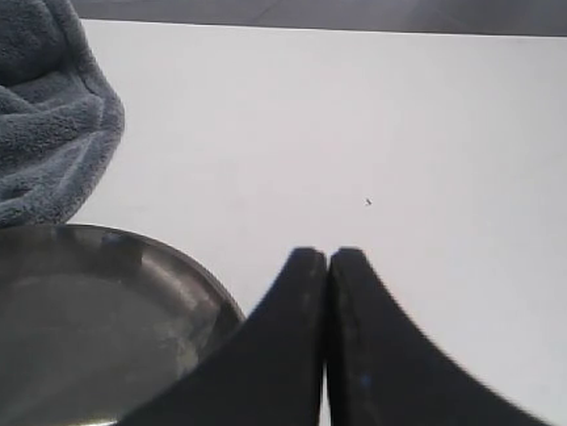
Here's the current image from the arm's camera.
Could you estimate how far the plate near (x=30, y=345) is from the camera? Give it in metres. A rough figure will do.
That's 0.33 metres.
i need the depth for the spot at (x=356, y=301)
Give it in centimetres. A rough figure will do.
It's roughly 10 centimetres from the lens.
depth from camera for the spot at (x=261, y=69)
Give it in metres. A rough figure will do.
0.57 metres, roughly.
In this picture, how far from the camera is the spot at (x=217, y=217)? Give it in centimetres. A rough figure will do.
Around 41 centimetres.
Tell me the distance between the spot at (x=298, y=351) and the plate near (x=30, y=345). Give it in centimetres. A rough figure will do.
They're about 28 centimetres apart.
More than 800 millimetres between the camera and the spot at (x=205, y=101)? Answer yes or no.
No.
